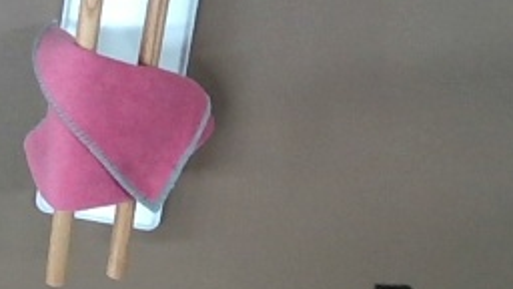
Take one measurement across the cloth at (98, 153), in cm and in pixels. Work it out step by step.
True span: about 10.5 cm
Edges: (76, 210), (133, 64)
Apparent span = sqrt((133 - 76)^2 + (210 - 64)^2) = 157 px
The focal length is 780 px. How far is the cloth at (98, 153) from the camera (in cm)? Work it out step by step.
Depth = focal length * true span / apparent span = 780 * 10.5 / 157 = 52.2 cm
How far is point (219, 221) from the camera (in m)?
0.661
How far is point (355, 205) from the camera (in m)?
0.654
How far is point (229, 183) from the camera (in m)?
0.654
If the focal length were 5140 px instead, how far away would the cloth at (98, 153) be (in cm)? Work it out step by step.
Depth = focal length * true span / apparent span = 5140 * 10.5 / 157 = 343.8 cm
